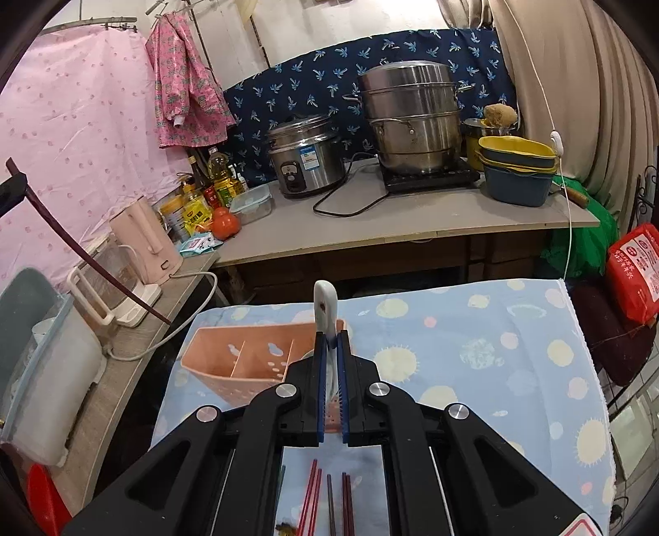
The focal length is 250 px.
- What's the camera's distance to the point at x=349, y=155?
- The depth is 1.003 m.
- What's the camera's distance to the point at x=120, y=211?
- The depth is 0.469 m.
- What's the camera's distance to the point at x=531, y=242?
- The depth is 0.576 m.
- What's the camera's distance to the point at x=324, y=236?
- The depth is 0.595 m.
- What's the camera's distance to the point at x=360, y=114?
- The depth is 0.859 m.
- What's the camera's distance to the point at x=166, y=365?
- The depth is 0.558 m.
